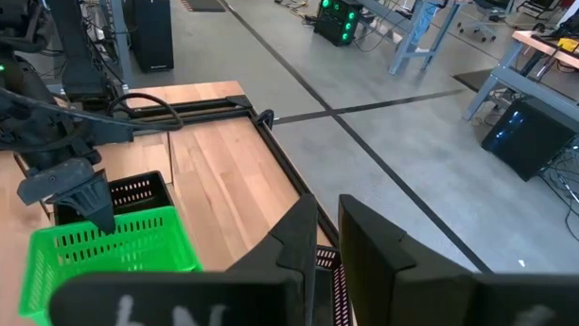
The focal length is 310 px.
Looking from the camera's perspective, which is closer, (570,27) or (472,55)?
(570,27)

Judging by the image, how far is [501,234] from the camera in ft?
6.634

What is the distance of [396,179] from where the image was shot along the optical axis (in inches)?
86.52

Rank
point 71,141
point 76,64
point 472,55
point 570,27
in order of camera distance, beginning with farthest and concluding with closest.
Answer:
1. point 472,55
2. point 570,27
3. point 76,64
4. point 71,141

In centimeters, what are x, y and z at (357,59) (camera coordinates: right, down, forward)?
(80.9, -123.7, 362.9)

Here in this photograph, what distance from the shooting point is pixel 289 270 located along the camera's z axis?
5.8cm

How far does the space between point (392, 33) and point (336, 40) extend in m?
0.673

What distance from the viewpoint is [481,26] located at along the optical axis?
5192 millimetres

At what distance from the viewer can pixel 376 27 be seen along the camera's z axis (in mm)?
3804

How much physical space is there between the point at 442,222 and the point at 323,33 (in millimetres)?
2879

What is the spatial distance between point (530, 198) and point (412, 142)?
99.2 centimetres

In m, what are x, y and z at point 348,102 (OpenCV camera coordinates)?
(0.554, -0.563, 2.856)

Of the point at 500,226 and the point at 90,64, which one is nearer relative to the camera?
the point at 90,64

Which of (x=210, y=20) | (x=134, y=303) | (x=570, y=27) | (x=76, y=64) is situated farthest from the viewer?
(x=210, y=20)

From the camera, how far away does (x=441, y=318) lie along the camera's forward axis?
44 millimetres

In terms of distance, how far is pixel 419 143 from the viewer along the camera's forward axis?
2.592m

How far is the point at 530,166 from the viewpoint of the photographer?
8.127 feet

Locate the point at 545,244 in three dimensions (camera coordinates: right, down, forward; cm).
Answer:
(174.3, 55.7, 204.7)

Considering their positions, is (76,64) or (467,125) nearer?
(76,64)

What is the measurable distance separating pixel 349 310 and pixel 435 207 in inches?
70.93

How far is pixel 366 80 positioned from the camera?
3260mm

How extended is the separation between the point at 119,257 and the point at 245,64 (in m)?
2.770

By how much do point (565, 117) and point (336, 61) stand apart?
2134 millimetres
